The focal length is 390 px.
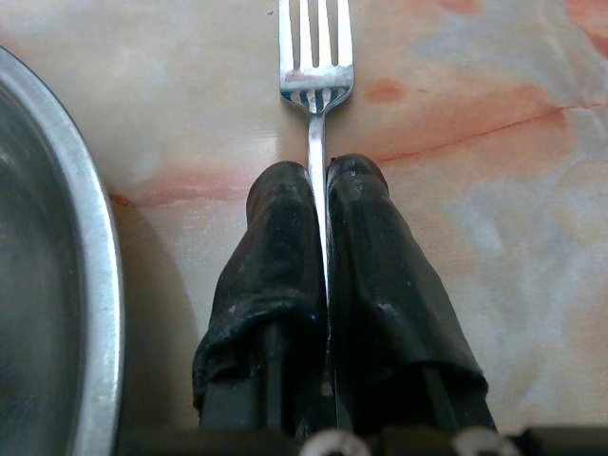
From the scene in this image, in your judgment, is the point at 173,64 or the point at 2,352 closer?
the point at 2,352

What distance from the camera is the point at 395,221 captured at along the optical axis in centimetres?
9.0

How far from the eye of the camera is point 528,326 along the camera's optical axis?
95 mm

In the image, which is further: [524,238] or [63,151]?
[524,238]

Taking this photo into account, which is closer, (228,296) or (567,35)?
(228,296)

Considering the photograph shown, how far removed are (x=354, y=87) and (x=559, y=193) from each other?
0.07m

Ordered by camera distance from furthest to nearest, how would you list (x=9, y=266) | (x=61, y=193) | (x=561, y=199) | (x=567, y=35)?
(x=567, y=35) > (x=561, y=199) > (x=9, y=266) > (x=61, y=193)

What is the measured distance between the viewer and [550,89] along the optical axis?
0.13m

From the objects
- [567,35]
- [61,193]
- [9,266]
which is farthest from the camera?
[567,35]

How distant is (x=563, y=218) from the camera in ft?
0.36

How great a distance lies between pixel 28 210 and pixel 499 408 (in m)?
0.12

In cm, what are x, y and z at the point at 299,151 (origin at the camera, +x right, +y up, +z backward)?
(-0.1, 2.1, -11.2)

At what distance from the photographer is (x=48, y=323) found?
8.6cm

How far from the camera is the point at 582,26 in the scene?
0.487 feet

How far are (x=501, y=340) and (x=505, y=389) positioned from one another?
11 mm

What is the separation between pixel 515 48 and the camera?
0.459ft

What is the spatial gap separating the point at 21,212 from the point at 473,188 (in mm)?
122

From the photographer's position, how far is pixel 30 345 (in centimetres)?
8.4

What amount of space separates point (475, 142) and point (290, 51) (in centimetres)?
6.5

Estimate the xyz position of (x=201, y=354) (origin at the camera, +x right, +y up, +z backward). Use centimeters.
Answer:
(-1.8, -2.3, -6.8)

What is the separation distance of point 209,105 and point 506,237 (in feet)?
0.31

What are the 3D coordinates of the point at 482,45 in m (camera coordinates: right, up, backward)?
(0.067, 0.066, -0.140)

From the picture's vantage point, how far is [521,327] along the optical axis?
0.309ft
